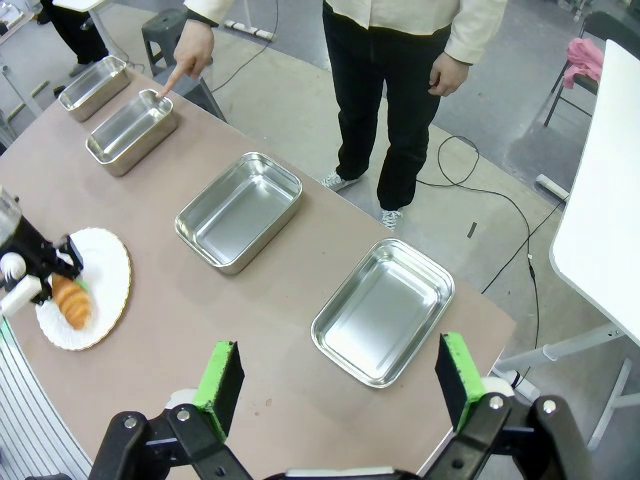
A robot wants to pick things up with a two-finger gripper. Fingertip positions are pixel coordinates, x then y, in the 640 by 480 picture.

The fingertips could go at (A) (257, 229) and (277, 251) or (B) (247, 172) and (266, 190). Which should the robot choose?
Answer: A

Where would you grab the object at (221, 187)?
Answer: [[257, 230], [282, 247]]

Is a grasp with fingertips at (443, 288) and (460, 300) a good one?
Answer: No

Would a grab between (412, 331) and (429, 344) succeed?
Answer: Yes

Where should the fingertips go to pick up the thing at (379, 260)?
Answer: [[336, 279], [363, 293]]

